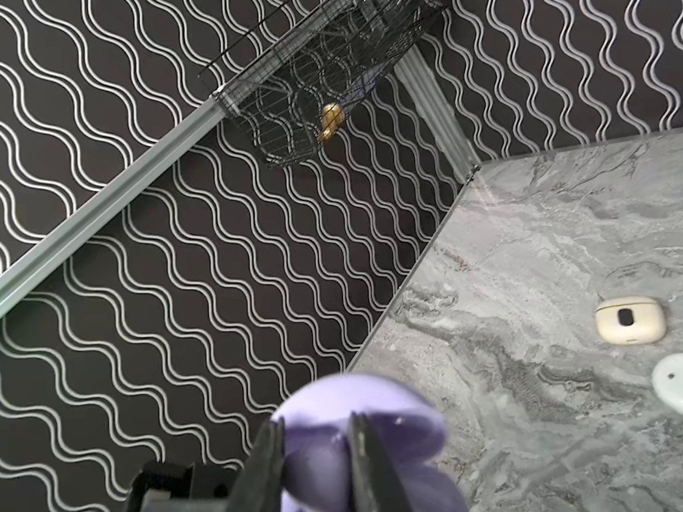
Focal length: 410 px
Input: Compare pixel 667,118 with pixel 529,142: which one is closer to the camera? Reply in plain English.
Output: The closer one is pixel 667,118.
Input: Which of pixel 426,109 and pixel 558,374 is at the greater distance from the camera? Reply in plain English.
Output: Pixel 426,109 is further away.
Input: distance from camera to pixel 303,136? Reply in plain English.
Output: That's 634 mm.
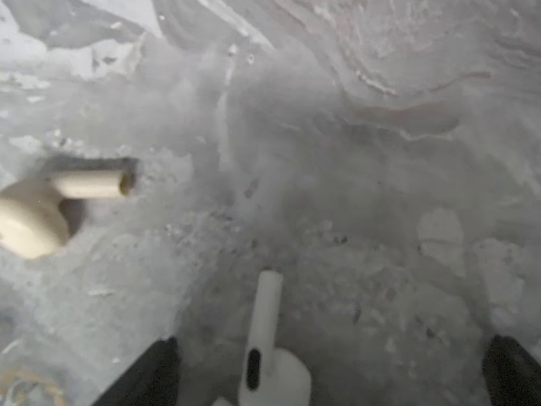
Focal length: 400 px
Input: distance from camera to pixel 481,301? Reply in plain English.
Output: That's 97 mm.
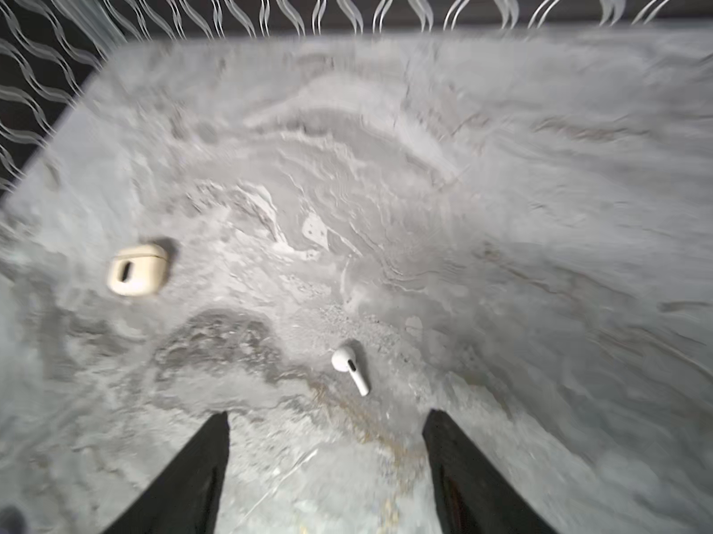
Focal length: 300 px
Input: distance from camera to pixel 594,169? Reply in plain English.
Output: That's 229 mm.
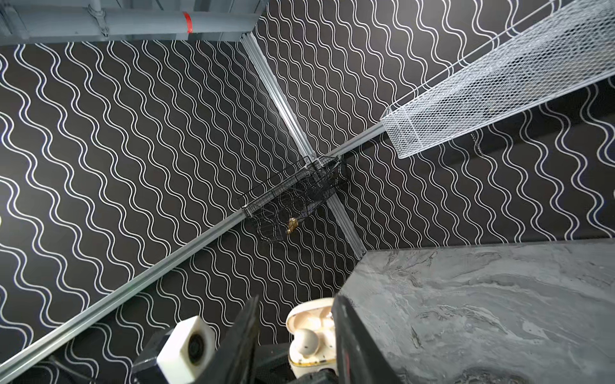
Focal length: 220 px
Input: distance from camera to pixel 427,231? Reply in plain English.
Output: That's 697 mm.
